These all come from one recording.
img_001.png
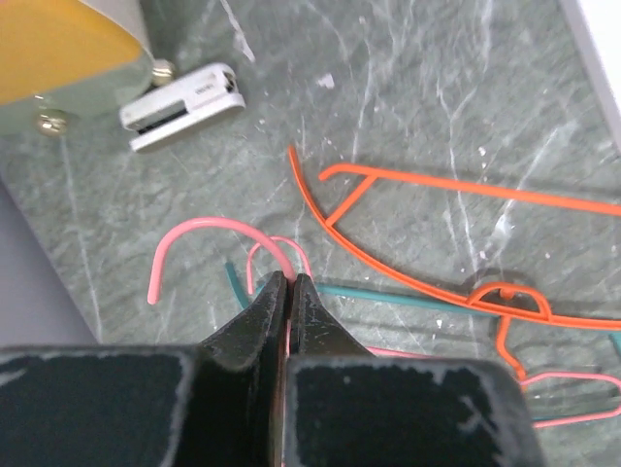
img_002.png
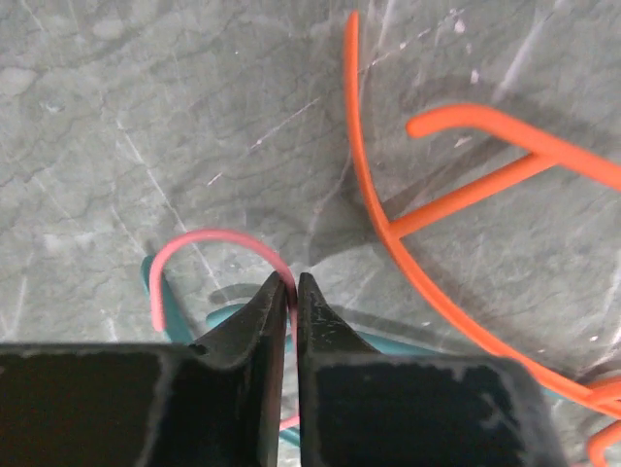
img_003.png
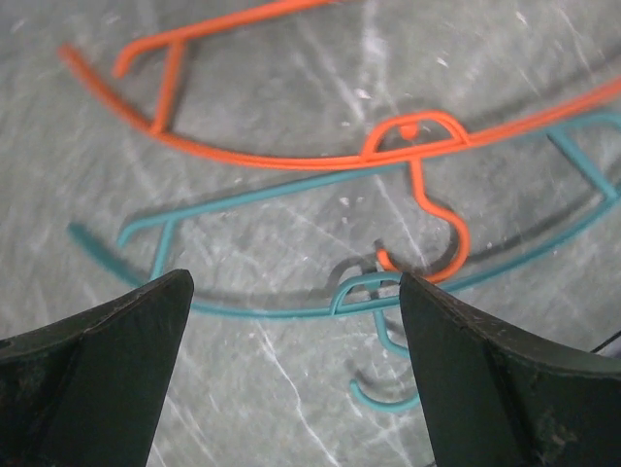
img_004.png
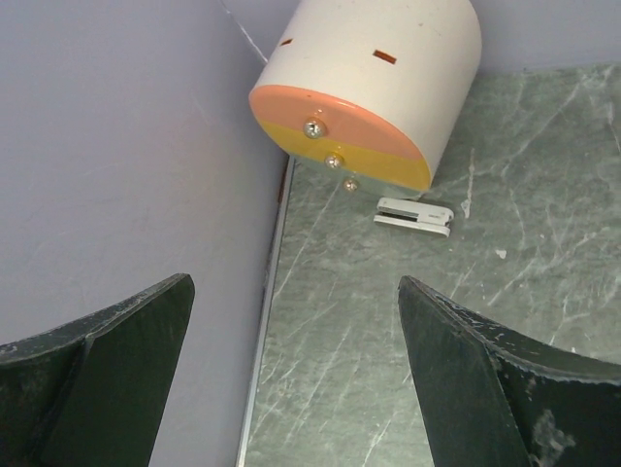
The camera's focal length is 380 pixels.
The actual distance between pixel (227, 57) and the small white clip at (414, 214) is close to 33.8 centimetres.
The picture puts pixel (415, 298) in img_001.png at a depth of 32.2 centimetres.
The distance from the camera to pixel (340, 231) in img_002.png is 15.1 centimetres.
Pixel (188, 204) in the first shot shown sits 34.9 centimetres from the camera.
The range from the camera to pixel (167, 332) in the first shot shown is 37.3 centimetres.
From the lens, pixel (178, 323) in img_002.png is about 17.6 centimetres away.
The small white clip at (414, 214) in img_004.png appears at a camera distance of 52.6 centimetres.
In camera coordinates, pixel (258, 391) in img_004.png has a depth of 57.3 centimetres.
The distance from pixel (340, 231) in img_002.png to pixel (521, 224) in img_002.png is 7.0 centimetres.
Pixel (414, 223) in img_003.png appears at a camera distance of 25.4 centimetres.
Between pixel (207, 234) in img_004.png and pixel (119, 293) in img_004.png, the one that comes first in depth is pixel (119, 293) in img_004.png.
